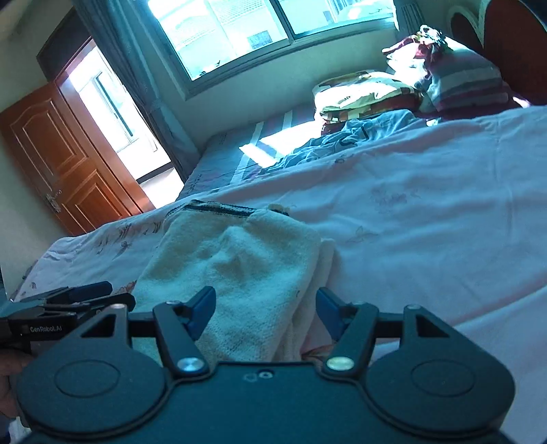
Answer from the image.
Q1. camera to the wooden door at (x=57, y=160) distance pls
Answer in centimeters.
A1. Roughly 163.8 cm from the viewpoint.

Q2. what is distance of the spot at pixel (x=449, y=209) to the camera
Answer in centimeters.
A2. The camera is 21.1 cm from the spot at pixel (x=449, y=209).

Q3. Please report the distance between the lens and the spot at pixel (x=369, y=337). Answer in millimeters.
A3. Maybe 69 mm.

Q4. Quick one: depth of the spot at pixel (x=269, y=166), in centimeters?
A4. About 107.3 cm from the camera.

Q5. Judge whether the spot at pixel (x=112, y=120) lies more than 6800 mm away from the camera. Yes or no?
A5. No.

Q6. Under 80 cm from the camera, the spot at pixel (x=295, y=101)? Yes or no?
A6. No.

